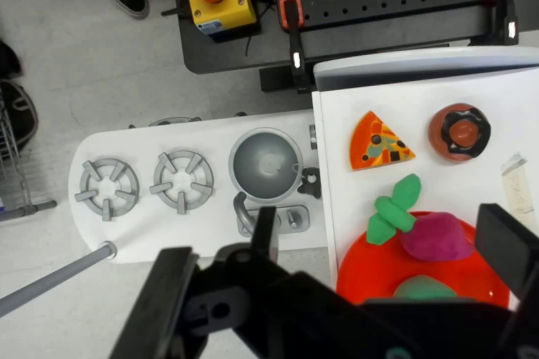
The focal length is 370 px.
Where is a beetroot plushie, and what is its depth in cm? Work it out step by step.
Position in the image: (437, 238)
Edges: (380, 196), (441, 261)
Size in pixels = √((441 − 380)² + (261 − 196)²) = 89 px
Actual size ≈ 8.9 cm
Depth = focal length × actual size / size in pixels = 370 × 8.9 / 89 = 37.0 cm
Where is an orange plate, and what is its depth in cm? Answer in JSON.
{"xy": [365, 274], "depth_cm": 40.9}
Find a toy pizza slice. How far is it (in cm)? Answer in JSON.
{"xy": [378, 145], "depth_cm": 39.1}
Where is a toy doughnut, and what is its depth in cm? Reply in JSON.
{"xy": [457, 133], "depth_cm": 37.2}
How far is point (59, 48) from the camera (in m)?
1.268
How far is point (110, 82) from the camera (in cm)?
127.2
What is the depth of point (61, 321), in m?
1.374
